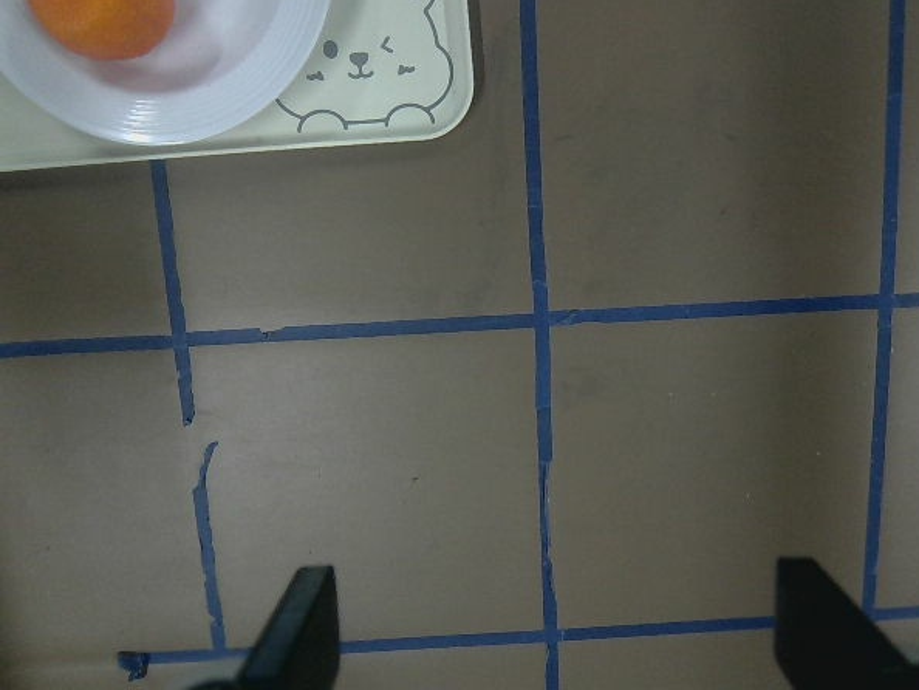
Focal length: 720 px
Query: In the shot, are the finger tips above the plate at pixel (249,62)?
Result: No.
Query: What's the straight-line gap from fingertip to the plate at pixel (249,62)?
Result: 402 millimeters.
